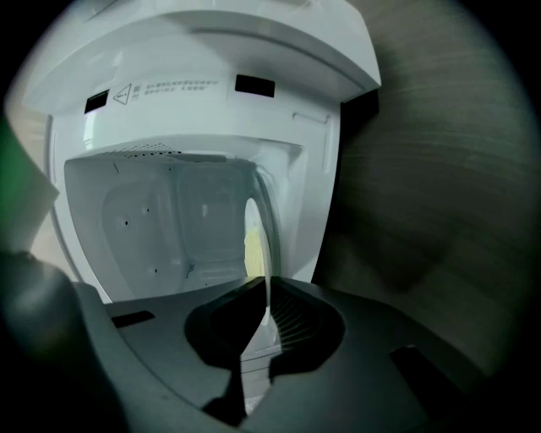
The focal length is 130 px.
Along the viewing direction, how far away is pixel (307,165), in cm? Around 7.4 cm.
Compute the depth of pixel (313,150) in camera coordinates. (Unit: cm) Looks like 7.1 cm.
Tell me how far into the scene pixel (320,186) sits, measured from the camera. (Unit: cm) It's 8.0 cm away.
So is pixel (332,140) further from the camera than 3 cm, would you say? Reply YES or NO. YES
